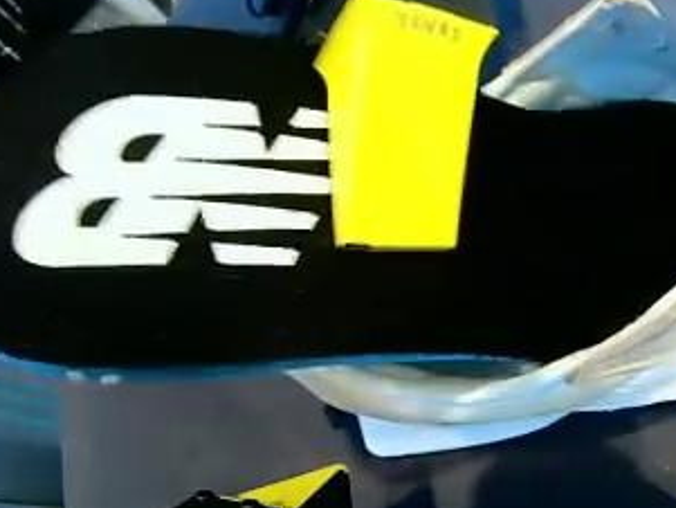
In this image, the depth of the spot at (x=436, y=248) is roughly 3.2 inches.
From the viewpoint of this photo, the spot at (x=239, y=203) is 2.9 inches away.
In the real scene, the spot at (x=320, y=178) and the spot at (x=594, y=88) are separated by 3.5 inches, point to point.
